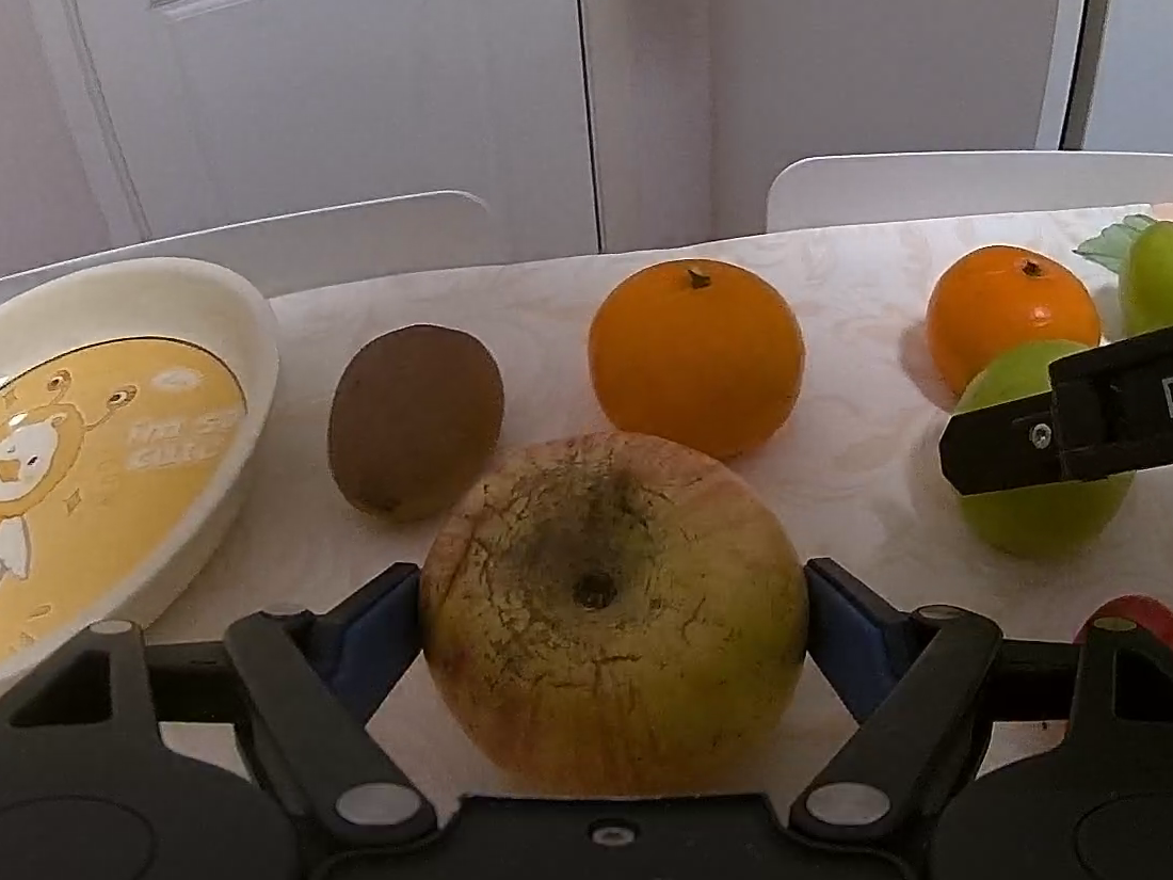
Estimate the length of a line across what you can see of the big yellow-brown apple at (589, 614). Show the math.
Physical span ≈ 6.5 cm
Endpoints: (420, 614), (808, 614)
Apparent span = 808 − 420 = 388 px
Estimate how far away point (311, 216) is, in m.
0.285
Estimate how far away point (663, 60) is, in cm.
111.7
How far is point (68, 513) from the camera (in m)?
0.217
